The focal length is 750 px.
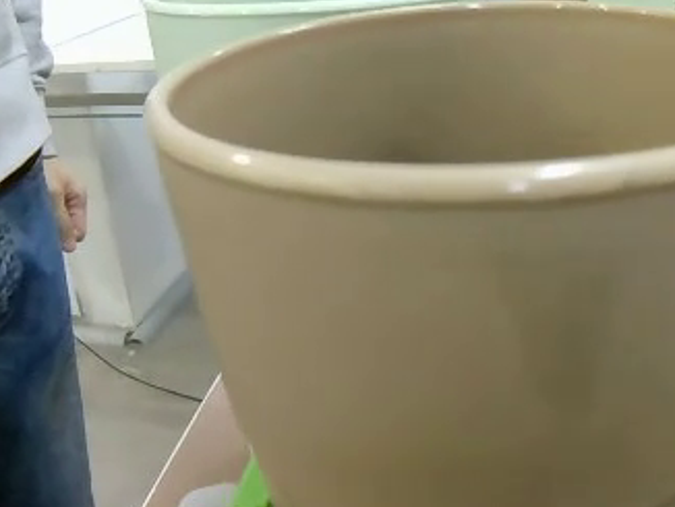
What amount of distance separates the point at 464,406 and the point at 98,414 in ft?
6.056

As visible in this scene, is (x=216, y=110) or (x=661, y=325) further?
(x=216, y=110)

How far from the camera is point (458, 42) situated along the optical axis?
0.369 feet

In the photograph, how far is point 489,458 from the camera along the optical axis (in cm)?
6.4

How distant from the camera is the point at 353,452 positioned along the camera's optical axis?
6.9 cm

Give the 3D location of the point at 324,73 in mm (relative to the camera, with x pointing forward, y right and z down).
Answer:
(108, -2, -26)

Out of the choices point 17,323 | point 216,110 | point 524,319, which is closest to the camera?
point 524,319

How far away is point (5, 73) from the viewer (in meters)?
0.506

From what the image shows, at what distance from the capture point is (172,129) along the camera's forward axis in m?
0.068

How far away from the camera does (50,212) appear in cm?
59.9

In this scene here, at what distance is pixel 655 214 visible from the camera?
51 mm

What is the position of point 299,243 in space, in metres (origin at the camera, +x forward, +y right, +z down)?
(0.057, -0.003, -0.001)

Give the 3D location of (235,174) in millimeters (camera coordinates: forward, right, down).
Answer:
(58, -8, -6)

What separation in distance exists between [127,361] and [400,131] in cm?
196.1

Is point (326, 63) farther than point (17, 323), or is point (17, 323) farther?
point (17, 323)

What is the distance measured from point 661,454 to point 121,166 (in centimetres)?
199.6

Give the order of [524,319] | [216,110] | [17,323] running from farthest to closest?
[17,323] > [216,110] > [524,319]

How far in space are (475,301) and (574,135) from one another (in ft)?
0.222

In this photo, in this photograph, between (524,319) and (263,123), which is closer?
(524,319)

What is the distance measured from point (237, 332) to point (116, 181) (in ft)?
6.420

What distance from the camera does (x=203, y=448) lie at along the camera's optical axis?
267 mm

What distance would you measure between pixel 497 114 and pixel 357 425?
0.066m

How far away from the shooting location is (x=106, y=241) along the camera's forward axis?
1.949m
